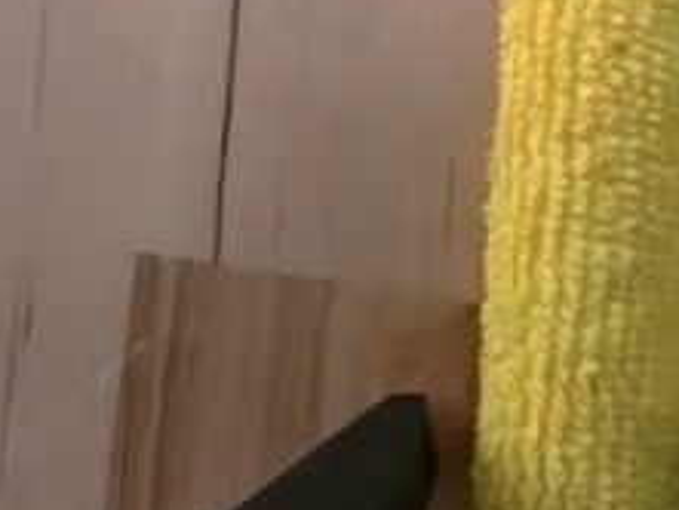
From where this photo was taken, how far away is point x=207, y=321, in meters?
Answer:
0.113
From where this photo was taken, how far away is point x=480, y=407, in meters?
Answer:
0.106
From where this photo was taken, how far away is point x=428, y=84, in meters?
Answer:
0.108
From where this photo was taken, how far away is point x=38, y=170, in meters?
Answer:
0.113
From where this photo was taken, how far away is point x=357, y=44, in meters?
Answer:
0.109
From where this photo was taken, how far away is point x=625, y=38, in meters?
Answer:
0.099
